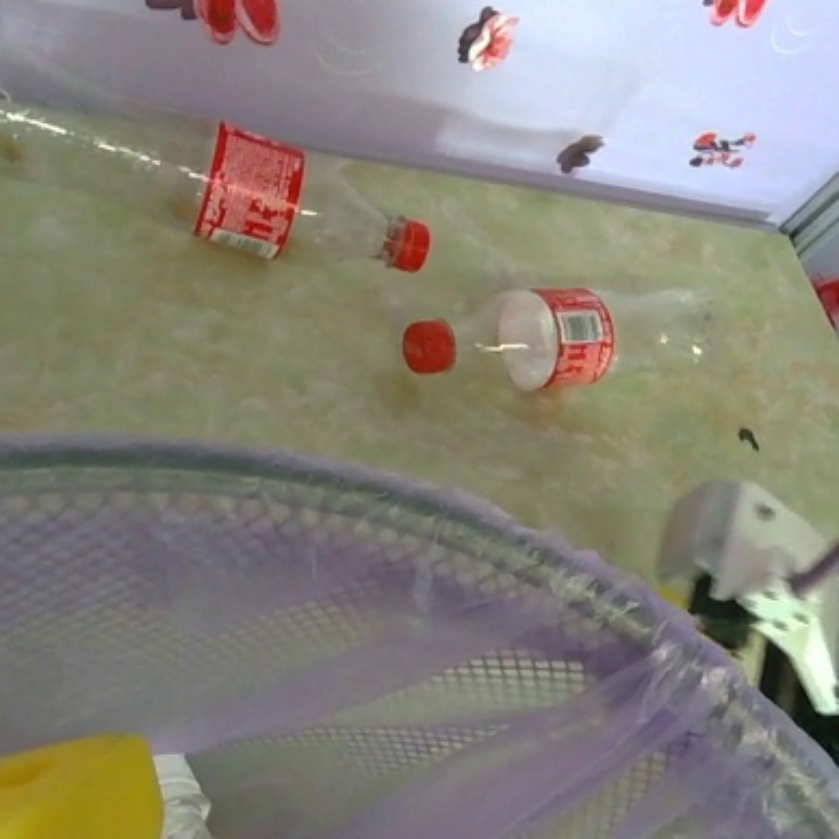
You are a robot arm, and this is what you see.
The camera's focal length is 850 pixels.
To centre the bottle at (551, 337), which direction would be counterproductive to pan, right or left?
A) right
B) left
B
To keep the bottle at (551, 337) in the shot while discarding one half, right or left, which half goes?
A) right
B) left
B
